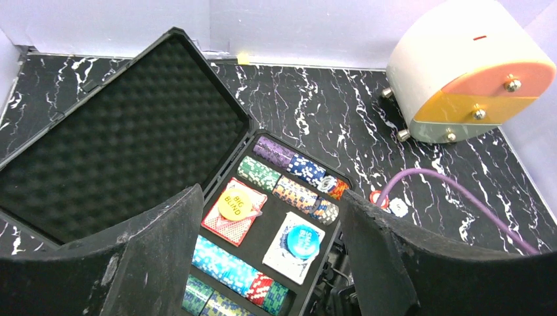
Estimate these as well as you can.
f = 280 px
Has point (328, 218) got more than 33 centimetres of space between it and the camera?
yes

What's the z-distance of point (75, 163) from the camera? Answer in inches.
13.6 inches

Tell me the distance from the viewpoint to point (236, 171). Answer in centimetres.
47.5 centimetres

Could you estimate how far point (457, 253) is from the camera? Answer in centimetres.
6.5 centimetres

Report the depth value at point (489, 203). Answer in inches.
23.9 inches

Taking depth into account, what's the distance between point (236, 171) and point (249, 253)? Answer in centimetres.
13.4 centimetres

